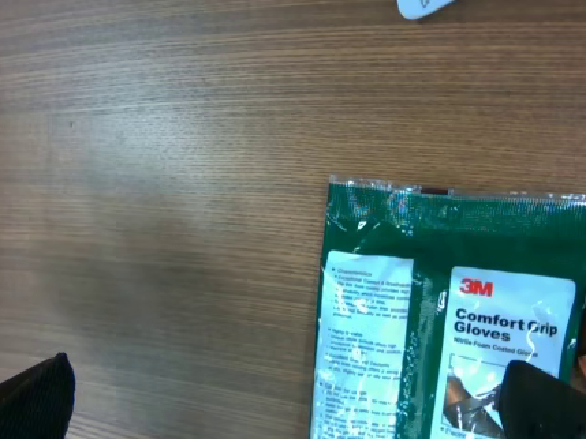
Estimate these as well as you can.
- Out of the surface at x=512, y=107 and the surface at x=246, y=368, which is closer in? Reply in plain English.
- Between the surface at x=246, y=368 and the surface at x=512, y=107, the nearer to the camera turns out to be the surface at x=512, y=107.
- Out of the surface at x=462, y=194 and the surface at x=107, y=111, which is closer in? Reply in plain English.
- Between the surface at x=107, y=111 and the surface at x=462, y=194, the nearer to the camera turns out to be the surface at x=462, y=194.
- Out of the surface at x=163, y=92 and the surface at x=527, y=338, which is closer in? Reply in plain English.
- Between the surface at x=527, y=338 and the surface at x=163, y=92, the nearer to the camera turns out to be the surface at x=527, y=338.
